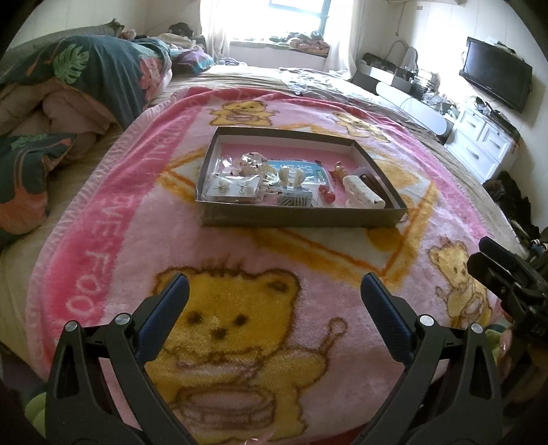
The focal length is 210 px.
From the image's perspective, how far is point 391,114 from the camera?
84.6 centimetres

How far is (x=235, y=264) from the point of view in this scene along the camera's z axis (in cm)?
22.2

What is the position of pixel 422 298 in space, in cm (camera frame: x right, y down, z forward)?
(19.2, 10.3, 20.8)

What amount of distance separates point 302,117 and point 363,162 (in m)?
0.274

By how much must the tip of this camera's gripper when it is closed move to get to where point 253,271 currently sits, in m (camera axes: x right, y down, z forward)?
(-0.020, 0.022, 0.088)

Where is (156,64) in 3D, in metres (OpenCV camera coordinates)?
(-0.334, -0.439, 0.411)

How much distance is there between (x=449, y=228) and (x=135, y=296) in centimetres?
53.1

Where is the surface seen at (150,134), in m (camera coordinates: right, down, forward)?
(-0.293, -0.200, 0.415)

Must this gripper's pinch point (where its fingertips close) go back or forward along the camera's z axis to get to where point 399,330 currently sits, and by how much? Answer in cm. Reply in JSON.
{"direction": "back", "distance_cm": 6.5}

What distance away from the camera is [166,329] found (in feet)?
0.255

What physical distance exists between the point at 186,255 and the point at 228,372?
13.2 cm

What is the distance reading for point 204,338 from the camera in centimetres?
15.9

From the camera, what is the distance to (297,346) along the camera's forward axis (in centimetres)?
16.4

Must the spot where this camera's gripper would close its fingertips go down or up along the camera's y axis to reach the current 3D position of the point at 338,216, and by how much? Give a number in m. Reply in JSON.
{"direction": "up", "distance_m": 0.037}

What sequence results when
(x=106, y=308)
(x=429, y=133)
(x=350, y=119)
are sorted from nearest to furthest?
(x=106, y=308) → (x=350, y=119) → (x=429, y=133)

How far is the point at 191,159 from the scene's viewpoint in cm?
35.9

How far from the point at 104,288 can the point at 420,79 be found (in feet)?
9.219

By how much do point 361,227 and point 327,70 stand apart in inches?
115.21

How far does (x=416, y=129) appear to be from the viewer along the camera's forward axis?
819mm

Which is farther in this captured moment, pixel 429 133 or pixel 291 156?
pixel 429 133

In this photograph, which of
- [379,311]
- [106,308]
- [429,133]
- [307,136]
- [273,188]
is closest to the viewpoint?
[379,311]

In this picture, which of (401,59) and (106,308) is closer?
(106,308)

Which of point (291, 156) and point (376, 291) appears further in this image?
point (291, 156)

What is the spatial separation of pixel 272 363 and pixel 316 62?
3131 millimetres

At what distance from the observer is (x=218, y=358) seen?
149 mm

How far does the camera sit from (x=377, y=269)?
0.778ft

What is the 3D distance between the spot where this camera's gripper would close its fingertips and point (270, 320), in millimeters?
78
